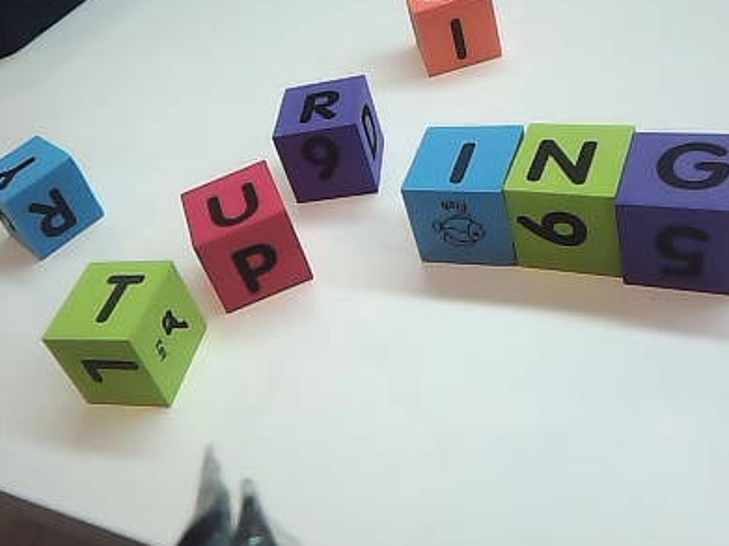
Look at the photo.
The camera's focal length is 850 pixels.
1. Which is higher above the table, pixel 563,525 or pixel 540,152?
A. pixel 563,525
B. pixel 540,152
B. pixel 540,152
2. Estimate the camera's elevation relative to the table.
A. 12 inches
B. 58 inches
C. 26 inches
A. 12 inches
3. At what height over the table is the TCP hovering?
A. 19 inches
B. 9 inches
B. 9 inches
